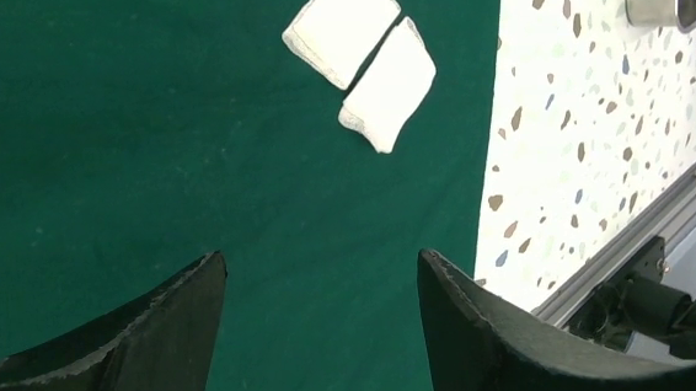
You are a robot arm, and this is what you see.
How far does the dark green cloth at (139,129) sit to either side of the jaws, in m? left by 0.086
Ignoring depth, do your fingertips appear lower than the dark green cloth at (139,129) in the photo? yes
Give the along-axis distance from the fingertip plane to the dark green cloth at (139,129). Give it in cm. 8.1
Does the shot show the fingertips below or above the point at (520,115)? below
